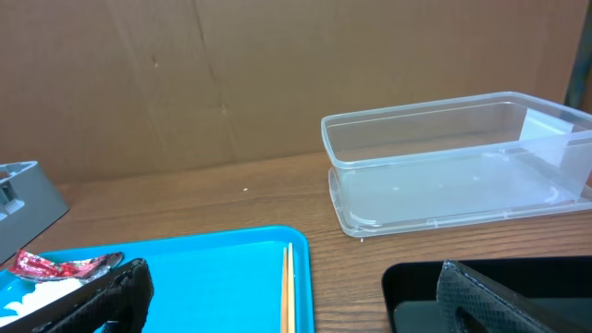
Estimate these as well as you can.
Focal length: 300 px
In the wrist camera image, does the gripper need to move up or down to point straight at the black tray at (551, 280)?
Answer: Down
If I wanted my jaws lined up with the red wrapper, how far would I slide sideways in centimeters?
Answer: 32.3 centimeters left
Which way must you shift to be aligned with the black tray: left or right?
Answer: Right
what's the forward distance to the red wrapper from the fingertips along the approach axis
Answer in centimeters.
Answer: 20.8 centimeters
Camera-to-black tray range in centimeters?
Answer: 25.6 centimeters
